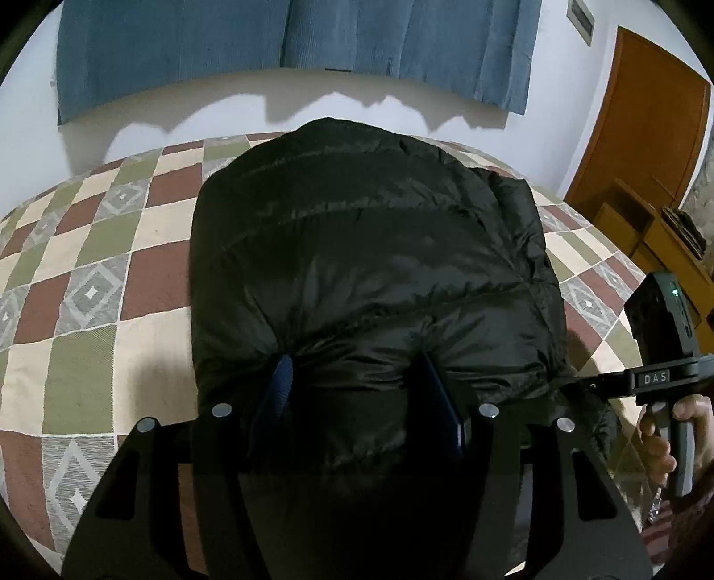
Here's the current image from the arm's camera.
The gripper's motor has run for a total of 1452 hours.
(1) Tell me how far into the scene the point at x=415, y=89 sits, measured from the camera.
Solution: The depth is 70.7 cm.
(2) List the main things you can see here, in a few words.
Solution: Black puffer jacket, checked cover, blue curtain, brown door, grippers, hand
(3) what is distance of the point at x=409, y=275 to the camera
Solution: About 12.8 cm from the camera.
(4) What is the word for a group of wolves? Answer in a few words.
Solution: A pack
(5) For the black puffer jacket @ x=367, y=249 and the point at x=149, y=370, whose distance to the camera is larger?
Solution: The point at x=149, y=370.
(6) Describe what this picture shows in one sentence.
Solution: A black puffer jacket lies on a checked cover in a room with a blue curtain and a brown door, with gripper fingers reaching onto it and a hand holding another gripper at the right.
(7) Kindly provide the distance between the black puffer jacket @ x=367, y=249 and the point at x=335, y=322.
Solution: 3.8 cm
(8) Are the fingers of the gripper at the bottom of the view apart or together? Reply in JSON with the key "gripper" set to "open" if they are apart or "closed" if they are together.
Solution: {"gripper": "open"}
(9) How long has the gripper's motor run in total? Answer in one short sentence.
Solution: The gripper's motor has run for 1452 hours.
